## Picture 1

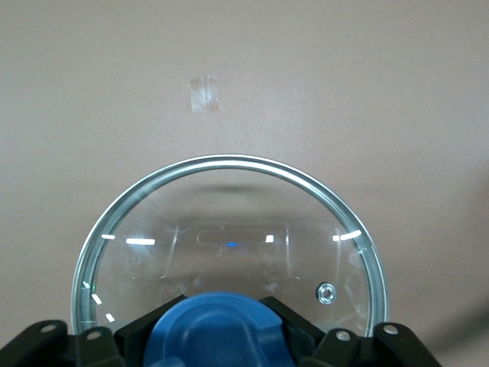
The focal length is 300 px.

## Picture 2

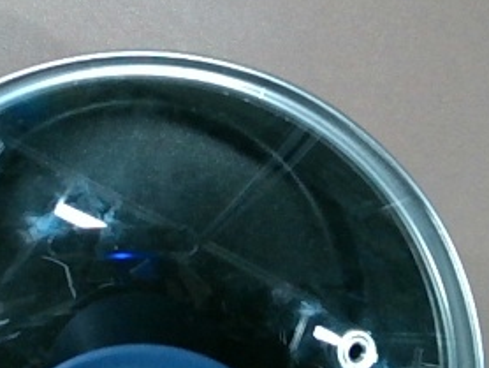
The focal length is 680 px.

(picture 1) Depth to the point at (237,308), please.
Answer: 123 mm
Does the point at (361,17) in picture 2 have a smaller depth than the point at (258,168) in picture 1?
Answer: No
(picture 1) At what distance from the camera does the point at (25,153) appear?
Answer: 250 mm
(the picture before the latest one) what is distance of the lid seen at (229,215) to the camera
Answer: 262 mm
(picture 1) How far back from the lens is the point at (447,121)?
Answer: 263 mm
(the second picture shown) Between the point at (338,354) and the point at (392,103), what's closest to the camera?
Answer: The point at (338,354)
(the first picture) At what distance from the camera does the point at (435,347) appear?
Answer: 273 mm
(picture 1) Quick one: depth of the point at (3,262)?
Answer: 254 mm
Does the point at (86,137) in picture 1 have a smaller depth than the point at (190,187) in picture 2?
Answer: No
